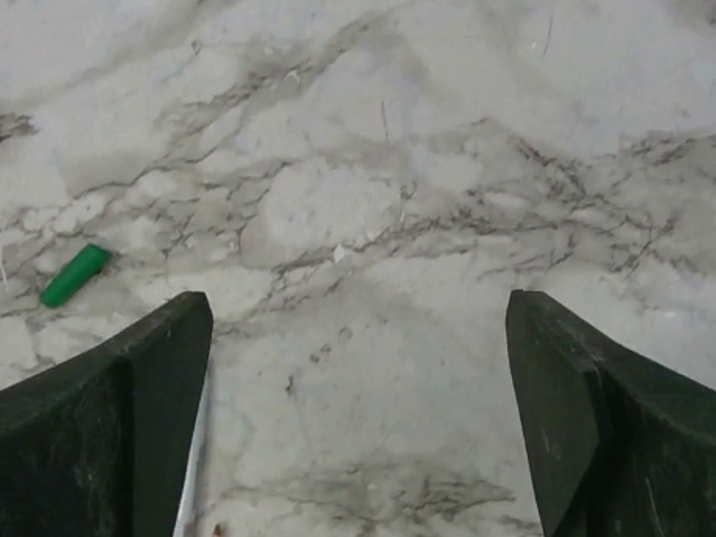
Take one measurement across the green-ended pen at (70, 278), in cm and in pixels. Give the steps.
Physical size ≈ 4.3 cm
Edge pixels: (42, 304), (102, 249)
Size in the image = √((102 - 42)² + (304 - 249)²) = 81 px
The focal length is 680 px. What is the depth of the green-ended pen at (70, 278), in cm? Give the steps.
Distance from the camera = focal length · physical size / size in the image = 680 · 4.3 / 81 = 36.1 cm
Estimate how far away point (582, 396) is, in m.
0.095
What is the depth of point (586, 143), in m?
0.294
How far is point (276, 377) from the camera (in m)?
0.318
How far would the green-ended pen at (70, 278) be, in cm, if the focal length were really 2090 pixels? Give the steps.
Distance from the camera = focal length · physical size / size in the image = 2090 · 4.3 / 81 = 111.0 cm
